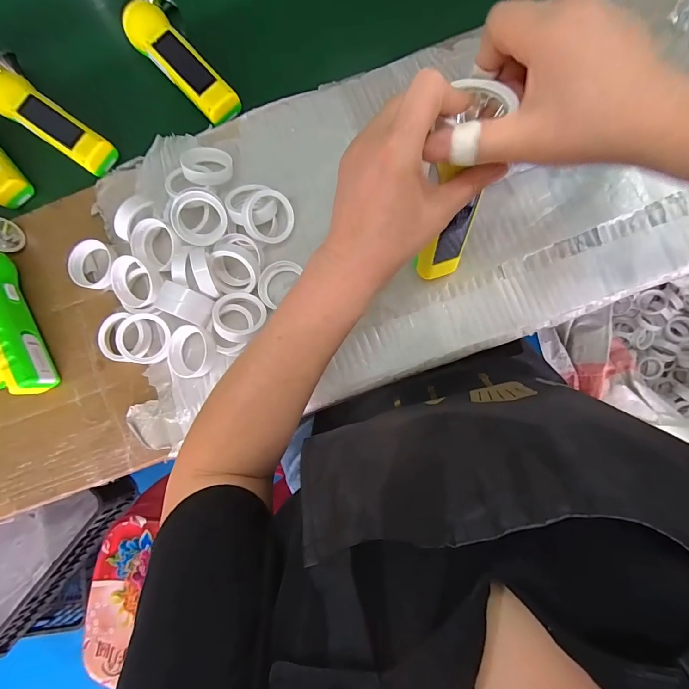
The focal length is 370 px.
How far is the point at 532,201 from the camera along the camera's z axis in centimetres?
37.8

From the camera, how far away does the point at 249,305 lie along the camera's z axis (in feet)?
1.275

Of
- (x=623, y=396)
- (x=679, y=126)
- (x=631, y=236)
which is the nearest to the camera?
(x=679, y=126)

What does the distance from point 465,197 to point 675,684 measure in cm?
24.3

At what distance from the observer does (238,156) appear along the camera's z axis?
16.18 inches

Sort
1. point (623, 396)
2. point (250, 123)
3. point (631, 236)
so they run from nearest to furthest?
point (631, 236)
point (250, 123)
point (623, 396)

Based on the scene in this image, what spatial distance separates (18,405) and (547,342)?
0.936 m

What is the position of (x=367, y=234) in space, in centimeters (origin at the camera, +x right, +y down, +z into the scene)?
(1.5, -7.0, 23.6)

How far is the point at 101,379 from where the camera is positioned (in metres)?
0.404

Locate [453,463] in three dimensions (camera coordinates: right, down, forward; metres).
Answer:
(0.058, 0.063, 0.198)

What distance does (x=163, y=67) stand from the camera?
0.403m

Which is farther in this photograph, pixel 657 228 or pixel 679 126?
pixel 657 228

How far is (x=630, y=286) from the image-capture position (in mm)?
362

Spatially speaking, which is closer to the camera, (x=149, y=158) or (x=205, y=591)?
(x=205, y=591)

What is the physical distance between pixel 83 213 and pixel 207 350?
0.244m

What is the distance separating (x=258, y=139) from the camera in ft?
1.349

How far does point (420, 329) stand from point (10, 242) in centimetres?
46.3

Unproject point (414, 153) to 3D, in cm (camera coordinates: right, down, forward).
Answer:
(4.0, -11.0, 21.5)

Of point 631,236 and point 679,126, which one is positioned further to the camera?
point 631,236

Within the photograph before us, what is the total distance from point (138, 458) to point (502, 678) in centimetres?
37.0

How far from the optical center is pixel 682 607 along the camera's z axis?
5.33 inches

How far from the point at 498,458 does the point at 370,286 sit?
0.436ft

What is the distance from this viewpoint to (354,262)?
247mm
